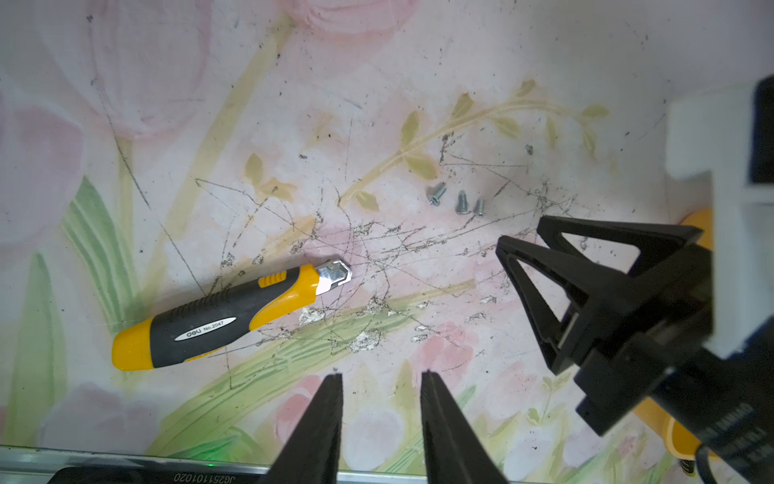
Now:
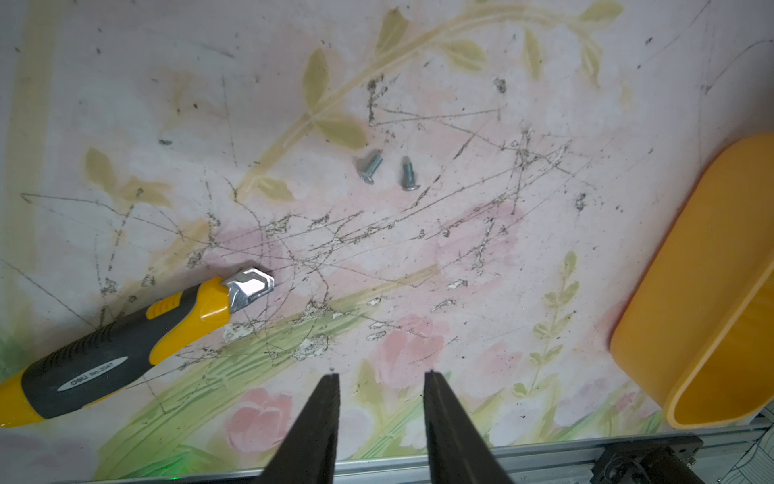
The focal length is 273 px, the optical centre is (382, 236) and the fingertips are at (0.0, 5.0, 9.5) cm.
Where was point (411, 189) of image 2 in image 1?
[464, 213]
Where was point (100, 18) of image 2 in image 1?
[288, 75]
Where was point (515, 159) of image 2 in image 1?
[537, 203]
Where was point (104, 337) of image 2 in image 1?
[224, 297]
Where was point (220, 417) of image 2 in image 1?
[275, 401]
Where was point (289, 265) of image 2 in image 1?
[364, 263]
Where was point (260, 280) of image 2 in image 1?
[343, 270]
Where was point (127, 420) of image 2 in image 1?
[198, 390]
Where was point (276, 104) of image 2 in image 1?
[381, 141]
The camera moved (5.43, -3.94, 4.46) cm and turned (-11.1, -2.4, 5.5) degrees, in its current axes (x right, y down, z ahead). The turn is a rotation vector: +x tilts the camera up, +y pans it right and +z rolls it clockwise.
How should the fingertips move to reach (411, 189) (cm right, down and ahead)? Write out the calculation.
Same point in image 1: (464, 213)
Lens distortion: small
Without the rotation = (464, 213) rotated by (11.1, 2.4, -5.5) degrees = (475, 149)
Disparity in x = 475 - 411 = 64 px
Pixels from centre = 475 - 382 = 93 px
Depth = (focal length · move right - pixels from centre · move ahead) / disparity = (273 · 5.43 - 93 · 4.46) / 64 = (1482.39 - 414.78) / 64 = 1067.61 / 64 = 16.7 cm
Right of the camera ≈ 1.8 cm
Down from the camera ≈ -2.7 cm
Offset = (right, down, depth) - fingertips = (1.8, -2.7, 16.7) - (0.0, 5.0, 9.5) = (1.8, -7.7, 7.2) cm
Between the fingers? no
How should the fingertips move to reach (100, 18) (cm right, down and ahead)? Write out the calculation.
Same point in image 1: (288, 75)
Lens distortion: small
Without the rotation = (288, 75) rotated by (11.1, 2.4, -5.5) degrees = (268, 8)
Disparity in x = 268 - 100 = 168 px
Pixels from centre = 268 - 382 = -114 px
Depth = (focal length · move right - pixels from centre · move ahead) / disparity = (273 · 5.43 - (-114) · 4.46) / 168 = (1482.39 - (-508.44)) / 168 = 1990.83 / 168 = 11.9 cm
Right of the camera ≈ -12.4 cm
Down from the camera ≈ -9.0 cm
Offset = (right, down, depth) - fingertips = (-12.4, -9.0, 11.9) - (0.0, 5.0, 9.5) = (-12.4, -14.0, 2.4) cm
Between the fingers? no
